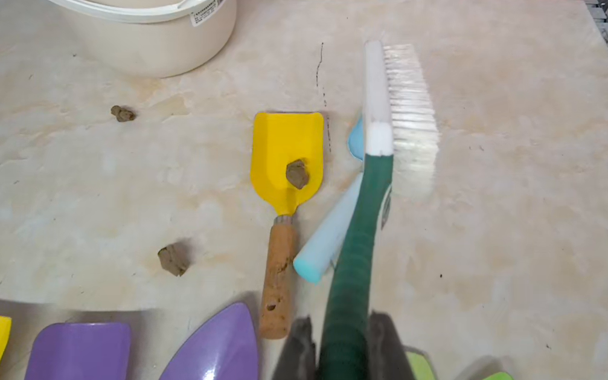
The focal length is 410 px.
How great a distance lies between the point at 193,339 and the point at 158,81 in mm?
263

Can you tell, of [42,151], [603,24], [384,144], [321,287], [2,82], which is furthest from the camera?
[603,24]

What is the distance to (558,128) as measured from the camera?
1.340 ft

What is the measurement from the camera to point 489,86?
1.430ft

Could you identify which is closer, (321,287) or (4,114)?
(321,287)

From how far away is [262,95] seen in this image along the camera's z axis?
0.441 metres

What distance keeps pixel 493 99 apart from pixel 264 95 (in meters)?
0.254

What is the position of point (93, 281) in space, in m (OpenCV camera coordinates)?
(-0.168, 0.065, 0.360)

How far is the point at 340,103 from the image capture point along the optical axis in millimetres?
432

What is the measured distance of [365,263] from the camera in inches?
4.35

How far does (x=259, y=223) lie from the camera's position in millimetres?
375

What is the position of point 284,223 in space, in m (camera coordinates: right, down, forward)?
(-0.014, 0.024, 0.352)

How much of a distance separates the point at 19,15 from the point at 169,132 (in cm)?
27.8

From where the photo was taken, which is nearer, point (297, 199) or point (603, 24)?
point (297, 199)

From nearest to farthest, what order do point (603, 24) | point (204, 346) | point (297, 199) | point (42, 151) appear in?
point (204, 346) < point (297, 199) < point (42, 151) < point (603, 24)

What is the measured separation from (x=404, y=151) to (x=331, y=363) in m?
0.084

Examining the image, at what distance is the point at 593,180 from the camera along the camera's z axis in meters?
0.379

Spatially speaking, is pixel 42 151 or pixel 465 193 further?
pixel 42 151

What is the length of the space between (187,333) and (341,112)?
23.5 centimetres

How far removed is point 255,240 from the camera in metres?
0.368

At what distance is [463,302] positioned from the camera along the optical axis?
338mm

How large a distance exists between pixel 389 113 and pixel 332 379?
96 millimetres

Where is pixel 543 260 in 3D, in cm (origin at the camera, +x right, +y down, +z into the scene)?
(20.9, 5.5, 34.8)
